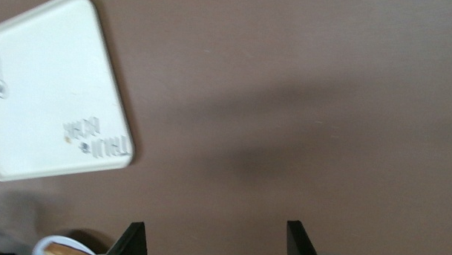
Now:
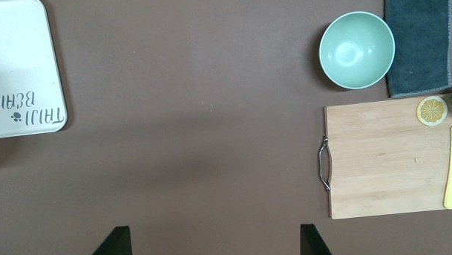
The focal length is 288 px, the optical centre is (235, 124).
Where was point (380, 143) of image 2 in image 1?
out of view
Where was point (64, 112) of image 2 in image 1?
[130, 142]
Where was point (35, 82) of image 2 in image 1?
[96, 105]
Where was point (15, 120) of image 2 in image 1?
[84, 151]
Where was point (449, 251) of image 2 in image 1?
out of view
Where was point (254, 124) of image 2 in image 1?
[420, 159]
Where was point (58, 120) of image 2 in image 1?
[125, 152]
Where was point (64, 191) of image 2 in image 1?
hidden
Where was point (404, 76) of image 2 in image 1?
out of view
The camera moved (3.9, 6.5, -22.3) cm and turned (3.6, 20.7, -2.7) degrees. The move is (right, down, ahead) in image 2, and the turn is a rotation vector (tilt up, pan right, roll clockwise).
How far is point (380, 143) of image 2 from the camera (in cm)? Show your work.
Same point in image 1: out of view, so can't triangulate
Depth by eye ≈ 56.8 cm
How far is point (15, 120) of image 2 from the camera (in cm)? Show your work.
Same point in image 1: (84, 151)
Lens distortion: small
With the camera's turn undone = (84, 151) rotated by (-3.6, -20.7, 2.7) degrees = (-94, 169)
Shift in x = -94 − 15 = -109 px
Pixels from centre = -94 − 235 = -329 px
Depth = (focal length × move right − pixels from centre × move ahead) ÷ shift = (288 × 3.9 − (-329) × (-22.3)) ÷ (-109) = (1123.2 − 7336.7) ÷ (-109) = -6213.5 ÷ (-109) = 57.0 cm
